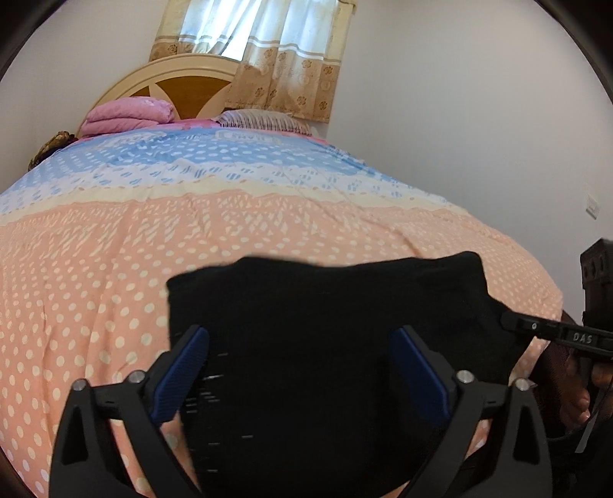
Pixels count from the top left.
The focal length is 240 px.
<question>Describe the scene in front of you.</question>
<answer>A bedroom is in view, with a bed covered in a polka-dotted spread that is peach near the front and blue and white farther back. A piece of black fabric lies at the near edge of the bed, and a hand holding a black device is at the right. Behind the bed are a curved headboard, patterned curtains and plain pale walls.</answer>
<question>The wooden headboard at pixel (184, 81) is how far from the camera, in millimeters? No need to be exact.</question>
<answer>Approx. 1146 millimeters</answer>
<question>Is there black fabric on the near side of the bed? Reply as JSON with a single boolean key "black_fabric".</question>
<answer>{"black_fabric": true}</answer>
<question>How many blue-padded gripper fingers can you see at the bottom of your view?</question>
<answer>There are two blue-padded gripper fingers.</answer>
